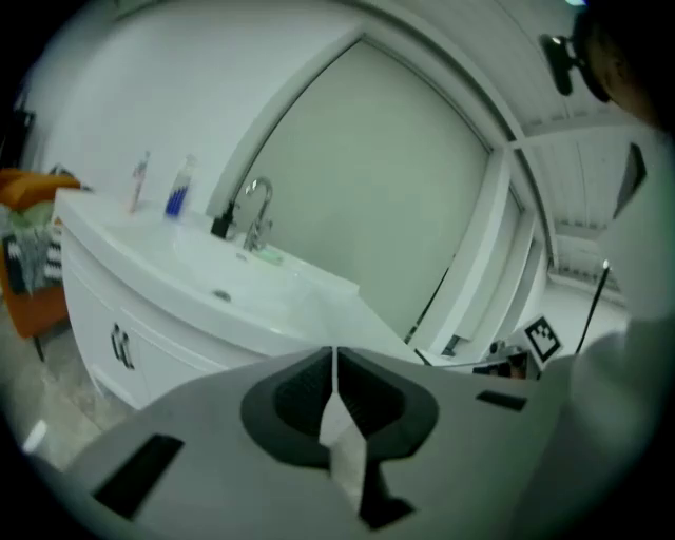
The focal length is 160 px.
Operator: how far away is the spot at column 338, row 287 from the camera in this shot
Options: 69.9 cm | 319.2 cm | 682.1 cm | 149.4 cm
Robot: 69.9 cm
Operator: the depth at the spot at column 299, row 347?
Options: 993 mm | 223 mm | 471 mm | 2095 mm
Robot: 223 mm
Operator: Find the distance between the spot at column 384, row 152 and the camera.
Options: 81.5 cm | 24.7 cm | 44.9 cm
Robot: 81.5 cm
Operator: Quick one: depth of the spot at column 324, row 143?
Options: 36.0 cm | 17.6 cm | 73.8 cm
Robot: 73.8 cm
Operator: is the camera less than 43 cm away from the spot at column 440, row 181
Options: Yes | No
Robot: No
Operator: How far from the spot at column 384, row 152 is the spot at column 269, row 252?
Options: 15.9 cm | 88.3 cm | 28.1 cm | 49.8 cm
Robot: 88.3 cm
